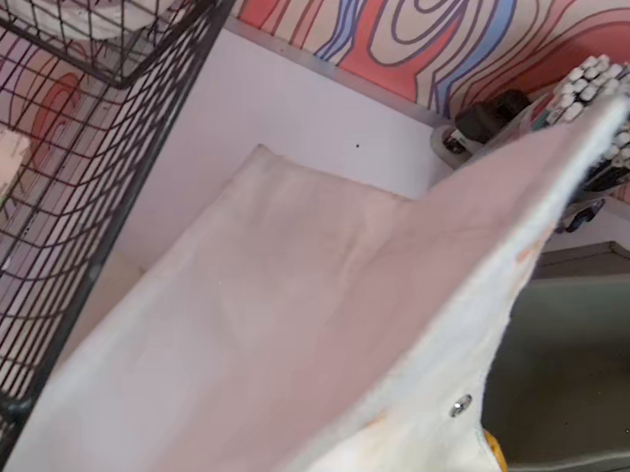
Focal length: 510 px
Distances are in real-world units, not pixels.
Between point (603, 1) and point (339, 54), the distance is 23.2 centimetres.
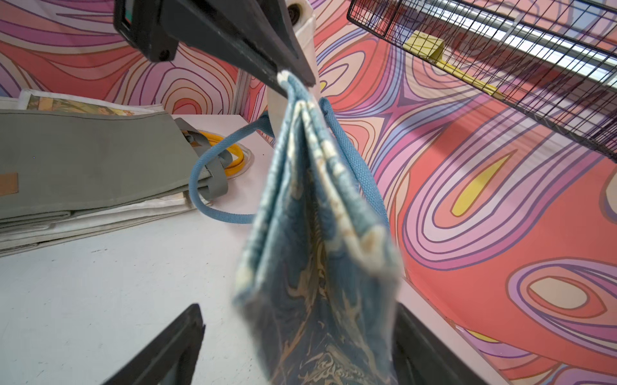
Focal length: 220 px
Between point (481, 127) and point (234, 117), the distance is 70.4 centimetres.
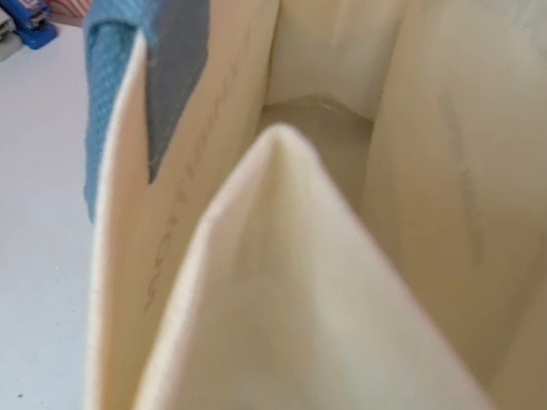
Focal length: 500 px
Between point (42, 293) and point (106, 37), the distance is 27.0 centimetres.
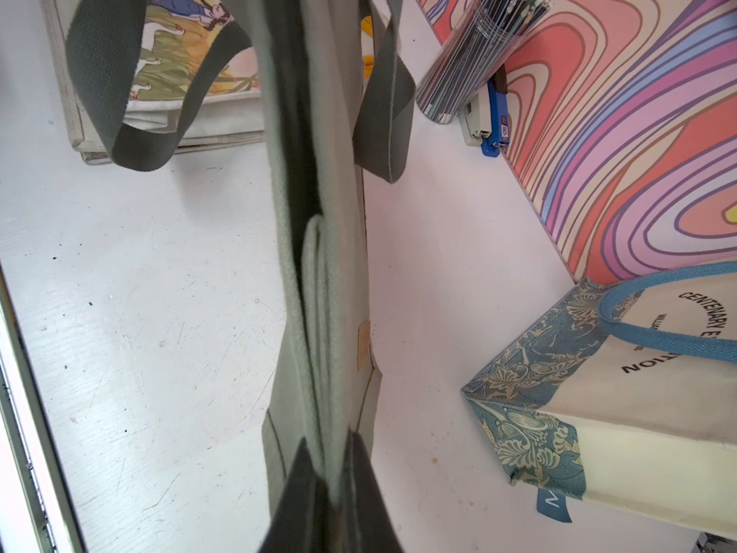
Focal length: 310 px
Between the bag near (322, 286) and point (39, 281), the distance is 35.3 centimetres.
